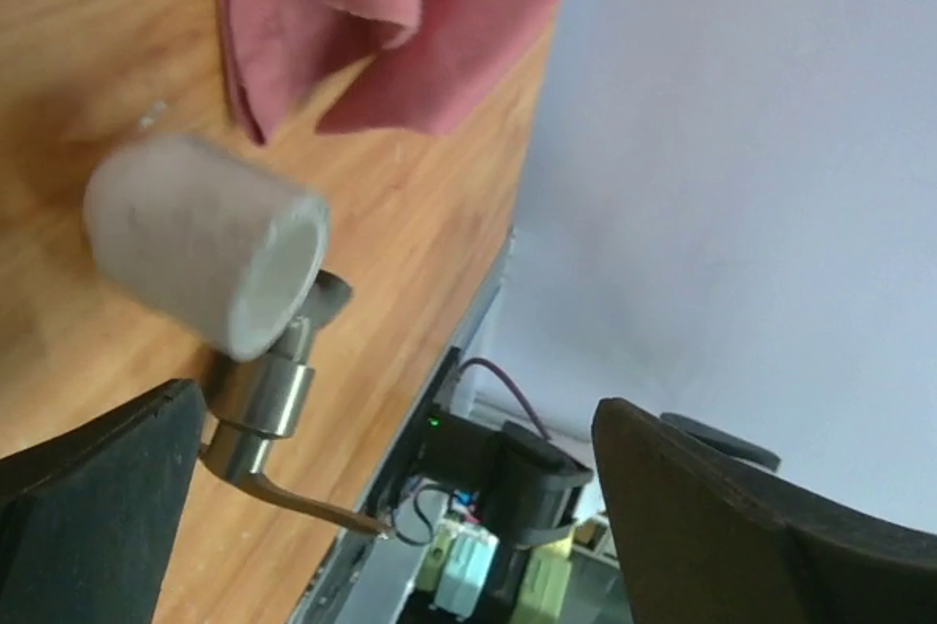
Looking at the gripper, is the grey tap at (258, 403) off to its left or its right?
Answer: Left
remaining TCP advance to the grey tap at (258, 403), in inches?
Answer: About 1.2 in
